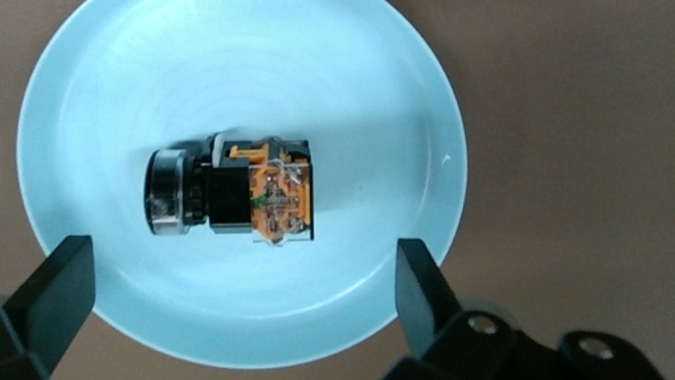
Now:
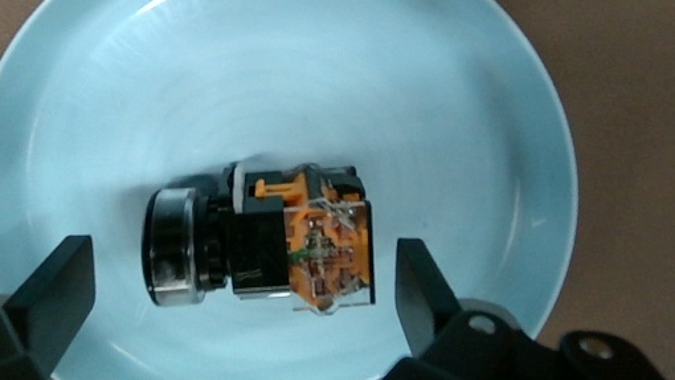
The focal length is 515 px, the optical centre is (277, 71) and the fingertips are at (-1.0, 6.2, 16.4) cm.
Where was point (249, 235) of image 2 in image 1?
[223, 184]
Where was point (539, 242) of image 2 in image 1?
[442, 201]
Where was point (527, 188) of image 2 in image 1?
[435, 161]
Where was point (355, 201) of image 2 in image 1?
[302, 163]
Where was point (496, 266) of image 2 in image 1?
[413, 219]
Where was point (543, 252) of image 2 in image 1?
[444, 208]
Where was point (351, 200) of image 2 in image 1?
[299, 162]
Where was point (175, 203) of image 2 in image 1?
[169, 159]
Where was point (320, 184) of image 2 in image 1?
[279, 151]
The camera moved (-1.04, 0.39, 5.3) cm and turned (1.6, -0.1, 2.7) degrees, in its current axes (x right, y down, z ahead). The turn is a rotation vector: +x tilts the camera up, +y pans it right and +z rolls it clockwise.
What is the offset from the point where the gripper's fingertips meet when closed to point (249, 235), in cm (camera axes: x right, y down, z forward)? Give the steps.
In image 1: (223, 184)
Lens distortion: small
With the camera's turn undone = (223, 184) rotated by (-1.6, 0.1, -2.7) degrees = (229, 202)
Shift in y = 202 - 235 = -33 px
Pixels from centre = 202 - 71 = 131 px
Depth = (focal length * move down - pixels from centre * move ahead) / shift = (515 * 0.39 - 131 * 5.3) / (-33) = (200.85 - 694.3) / (-33) = -493.45 / (-33) = 15.0 cm
Right of the camera = (x - centre x) * depth / focal length = (249 - 277) * 15.0 / 515 = -0.8 cm
Down from the camera = (y - centre y) * depth / focal length = (235 - 71) * 15.0 / 515 = 4.8 cm
Offset = (right, down, depth) - fingertips = (-0.8, 4.8, 15.0) - (-1.0, 6.2, 16.4) = (0.2, -1.4, -1.4) cm
If I closed now, would that point be between the fingertips? maybe
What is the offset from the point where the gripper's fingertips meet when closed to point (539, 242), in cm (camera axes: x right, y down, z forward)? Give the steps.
In image 1: (442, 201)
Lens distortion: small
With the camera's turn undone = (442, 201) rotated by (-1.6, 0.1, -2.7) degrees = (451, 208)
Shift in x = 451 - 539 = -88 px
Pixels from centre = 451 - 277 = 174 px
Depth = (focal length * move right - pixels from centre * move ahead) / shift = (515 * (-1.04) - 174 * 5.3) / (-88) = (-535.6 - 922.2) / (-88) = -1457.8 / (-88) = 16.6 cm
Right of the camera: about 8.6 cm
Down from the camera: about 5.6 cm
Offset = (right, down, depth) - fingertips = (8.6, 5.6, 16.6) - (-1.0, 6.2, 16.4) = (9.6, -0.6, 0.2) cm
If I closed now, would that point be between the fingertips? no
